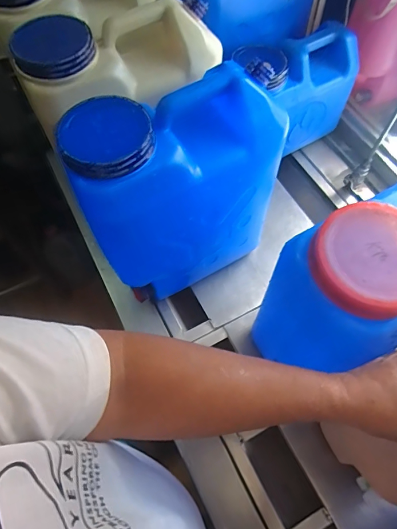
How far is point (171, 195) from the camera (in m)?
0.55
